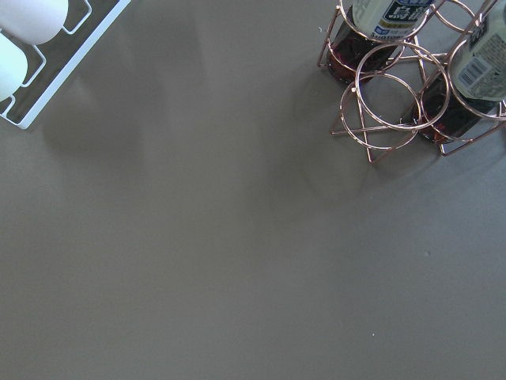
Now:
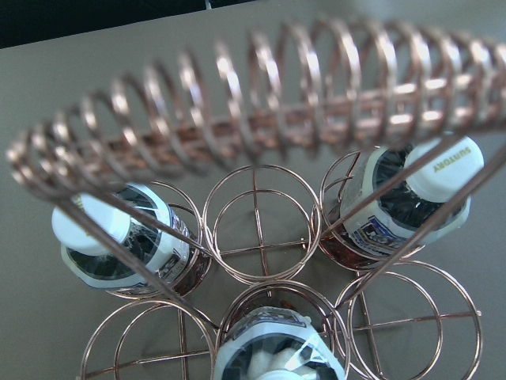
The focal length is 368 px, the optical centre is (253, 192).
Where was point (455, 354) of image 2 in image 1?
out of view
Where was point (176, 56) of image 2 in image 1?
out of view
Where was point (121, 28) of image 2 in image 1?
out of view
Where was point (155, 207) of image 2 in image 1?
out of view
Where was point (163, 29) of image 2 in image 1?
out of view
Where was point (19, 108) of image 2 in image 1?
out of view
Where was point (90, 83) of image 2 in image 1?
out of view
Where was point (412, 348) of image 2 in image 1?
out of view
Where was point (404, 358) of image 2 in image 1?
out of view
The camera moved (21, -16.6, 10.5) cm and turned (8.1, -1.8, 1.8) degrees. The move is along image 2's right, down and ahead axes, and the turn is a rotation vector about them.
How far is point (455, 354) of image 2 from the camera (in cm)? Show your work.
Match in image 1: out of view, so can't triangulate
Depth ~ 33.6 cm
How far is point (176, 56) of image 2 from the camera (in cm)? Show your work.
Match in image 1: out of view, so can't triangulate
Depth ~ 45.4 cm
